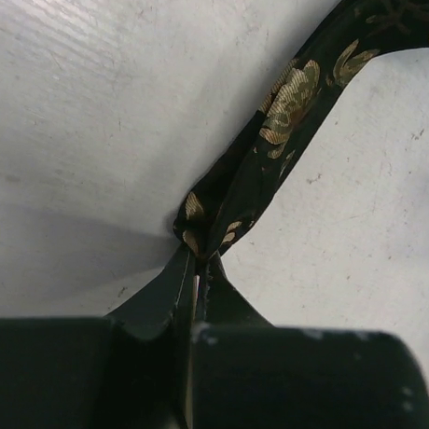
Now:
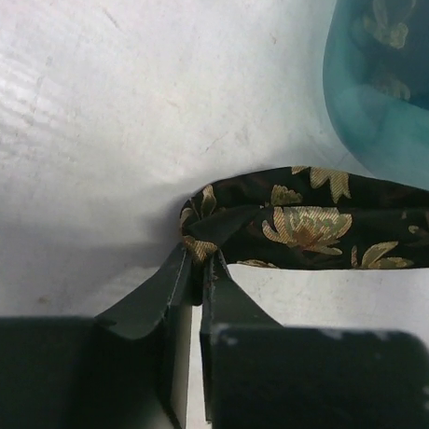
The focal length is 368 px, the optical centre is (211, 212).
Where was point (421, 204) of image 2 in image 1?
moved
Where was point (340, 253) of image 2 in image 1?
moved
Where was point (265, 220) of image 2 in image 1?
moved
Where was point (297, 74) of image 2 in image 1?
out of view
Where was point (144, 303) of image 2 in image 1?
on the gripper
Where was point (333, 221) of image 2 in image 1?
moved
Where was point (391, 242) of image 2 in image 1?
moved
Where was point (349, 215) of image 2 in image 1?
moved
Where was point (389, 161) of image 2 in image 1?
out of view
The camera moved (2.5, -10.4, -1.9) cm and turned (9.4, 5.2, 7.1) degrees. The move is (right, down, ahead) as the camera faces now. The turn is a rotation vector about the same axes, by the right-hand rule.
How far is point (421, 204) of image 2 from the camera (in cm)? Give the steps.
Match in image 1: it moved, so can't triangulate
Depth ≈ 14.4 cm
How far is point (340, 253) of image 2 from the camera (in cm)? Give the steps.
Match in image 1: it moved, so can't triangulate
Depth ≈ 14.4 cm
